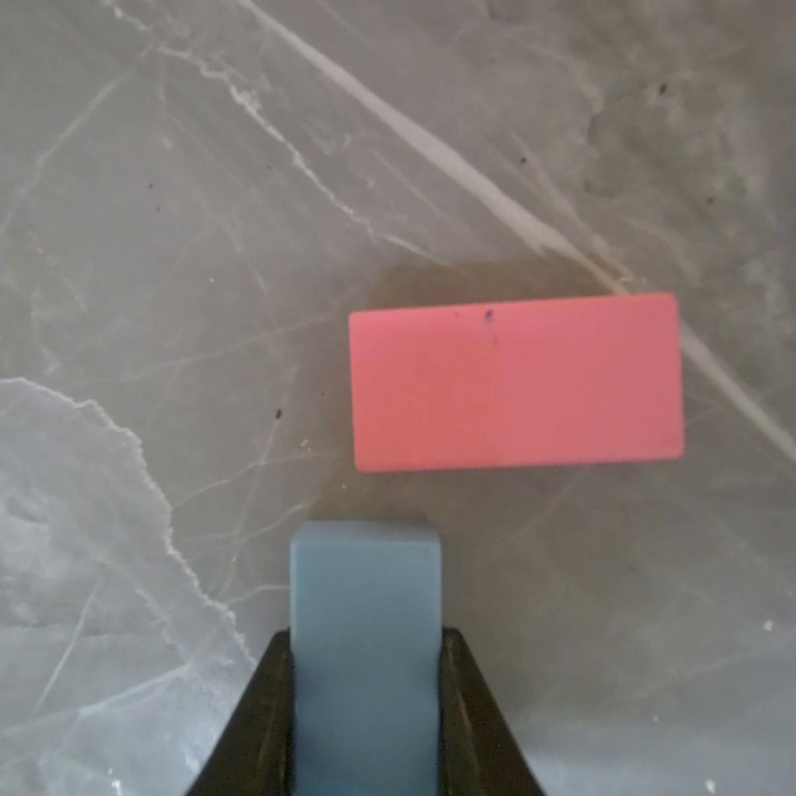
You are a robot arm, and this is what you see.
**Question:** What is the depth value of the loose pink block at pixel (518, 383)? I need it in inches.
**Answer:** 3.2 in.

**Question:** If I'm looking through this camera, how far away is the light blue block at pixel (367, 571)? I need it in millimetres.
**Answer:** 83 mm.

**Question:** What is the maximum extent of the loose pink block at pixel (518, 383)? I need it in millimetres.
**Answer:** 59 mm.

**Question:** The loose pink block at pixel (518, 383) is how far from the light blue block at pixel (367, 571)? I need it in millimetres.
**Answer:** 42 mm.

